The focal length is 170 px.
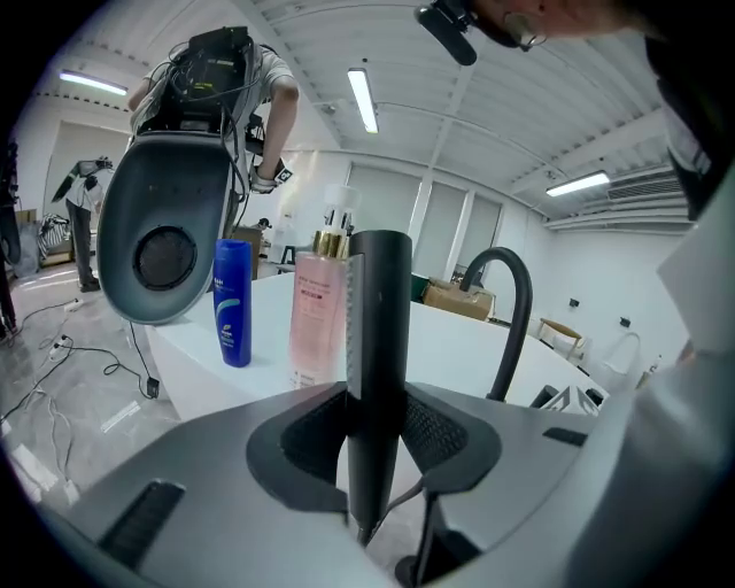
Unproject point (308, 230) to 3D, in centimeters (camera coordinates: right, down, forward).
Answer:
(-140.9, -147.6, 359.9)

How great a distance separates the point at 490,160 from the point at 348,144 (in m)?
2.784

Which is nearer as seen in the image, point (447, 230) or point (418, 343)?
point (418, 343)

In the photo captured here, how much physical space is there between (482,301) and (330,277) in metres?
2.495

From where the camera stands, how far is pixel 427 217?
3466 millimetres

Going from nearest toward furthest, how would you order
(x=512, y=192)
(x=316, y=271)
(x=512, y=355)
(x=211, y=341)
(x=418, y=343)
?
(x=316, y=271) < (x=512, y=355) < (x=211, y=341) < (x=418, y=343) < (x=512, y=192)

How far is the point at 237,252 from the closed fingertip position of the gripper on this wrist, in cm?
20.4

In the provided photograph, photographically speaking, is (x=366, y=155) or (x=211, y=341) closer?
(x=211, y=341)

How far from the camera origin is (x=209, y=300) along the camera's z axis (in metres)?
0.371

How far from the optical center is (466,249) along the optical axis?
3.485 metres

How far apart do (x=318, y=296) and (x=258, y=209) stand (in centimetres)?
488.9

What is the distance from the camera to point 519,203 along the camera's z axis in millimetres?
2925

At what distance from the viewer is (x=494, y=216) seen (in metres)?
3.212

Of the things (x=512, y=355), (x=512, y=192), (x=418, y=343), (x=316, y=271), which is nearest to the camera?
(x=316, y=271)

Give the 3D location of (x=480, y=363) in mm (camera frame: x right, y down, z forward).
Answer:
(332, 205, 464)

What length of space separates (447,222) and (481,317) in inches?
90.35

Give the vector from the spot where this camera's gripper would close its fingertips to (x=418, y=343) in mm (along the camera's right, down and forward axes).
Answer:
(130, 87, 386)

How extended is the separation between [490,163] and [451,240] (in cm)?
173.2

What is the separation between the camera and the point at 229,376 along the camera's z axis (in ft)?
0.664

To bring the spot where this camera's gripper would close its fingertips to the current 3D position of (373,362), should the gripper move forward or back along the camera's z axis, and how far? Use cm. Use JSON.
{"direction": "back", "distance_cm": 3.7}

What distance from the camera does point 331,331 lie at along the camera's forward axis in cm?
18.3

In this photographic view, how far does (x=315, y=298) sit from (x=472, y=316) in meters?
2.484

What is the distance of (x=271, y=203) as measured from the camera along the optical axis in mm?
3544

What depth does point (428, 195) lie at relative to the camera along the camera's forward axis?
327.2 centimetres

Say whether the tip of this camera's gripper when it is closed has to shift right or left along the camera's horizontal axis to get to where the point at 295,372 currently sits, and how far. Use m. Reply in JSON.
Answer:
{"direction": "left", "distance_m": 0.104}

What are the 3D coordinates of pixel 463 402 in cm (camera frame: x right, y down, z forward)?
(4.0, 4.7, 6.5)
